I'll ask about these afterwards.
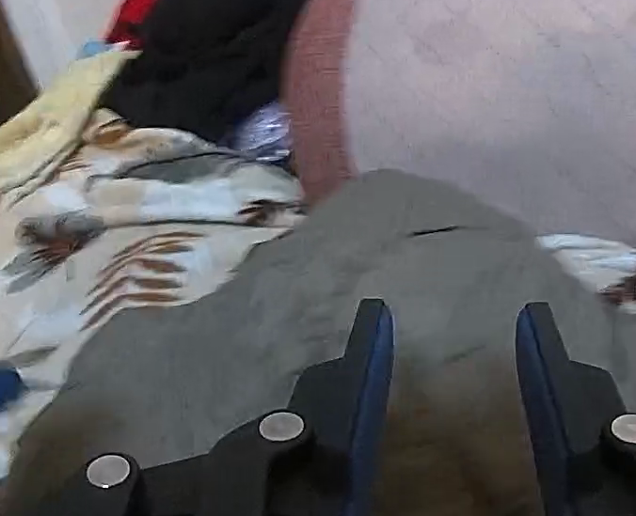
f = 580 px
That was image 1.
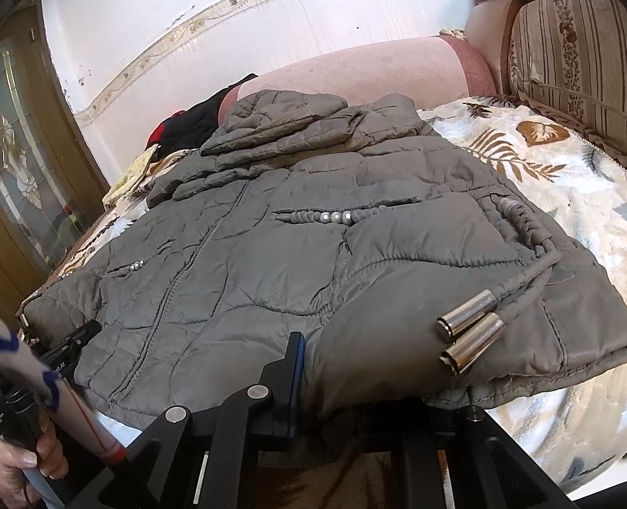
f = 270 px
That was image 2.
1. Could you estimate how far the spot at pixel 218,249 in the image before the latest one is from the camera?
51.1 centimetres.
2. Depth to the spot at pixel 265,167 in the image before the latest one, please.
57.5 centimetres.
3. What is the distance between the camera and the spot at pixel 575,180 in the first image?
35.3 centimetres.
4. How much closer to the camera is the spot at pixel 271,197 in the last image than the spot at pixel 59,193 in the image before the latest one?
36.7 centimetres.
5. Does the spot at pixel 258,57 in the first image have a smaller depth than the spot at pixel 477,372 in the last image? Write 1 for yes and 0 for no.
0
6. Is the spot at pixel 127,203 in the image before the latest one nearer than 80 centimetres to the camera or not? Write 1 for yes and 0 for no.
1
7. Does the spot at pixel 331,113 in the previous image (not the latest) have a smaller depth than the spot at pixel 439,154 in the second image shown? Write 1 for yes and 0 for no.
0
